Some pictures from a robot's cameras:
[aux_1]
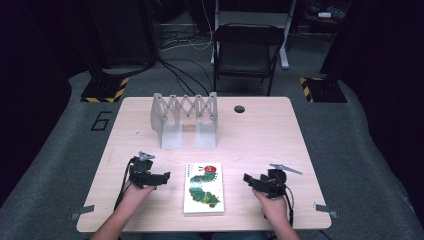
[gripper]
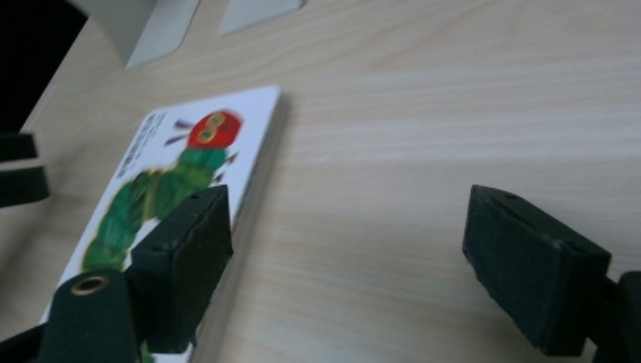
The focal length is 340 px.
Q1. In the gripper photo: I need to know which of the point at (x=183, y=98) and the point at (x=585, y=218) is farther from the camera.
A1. point at (x=183, y=98)

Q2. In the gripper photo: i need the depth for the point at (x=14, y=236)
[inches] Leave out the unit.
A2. 12.0

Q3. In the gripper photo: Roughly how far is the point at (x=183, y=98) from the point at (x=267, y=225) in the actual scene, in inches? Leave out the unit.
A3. 5.7

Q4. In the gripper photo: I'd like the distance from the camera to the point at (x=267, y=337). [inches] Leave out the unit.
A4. 5.4

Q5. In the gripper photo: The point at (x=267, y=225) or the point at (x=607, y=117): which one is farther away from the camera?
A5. point at (x=267, y=225)

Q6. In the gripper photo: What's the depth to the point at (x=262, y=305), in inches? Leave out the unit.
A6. 5.7

